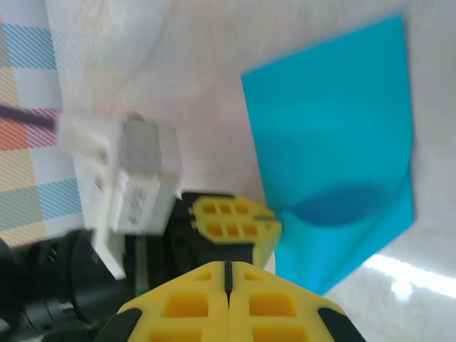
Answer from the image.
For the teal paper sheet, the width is 9.6 centimeters.
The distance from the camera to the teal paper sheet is 15.5 centimeters.
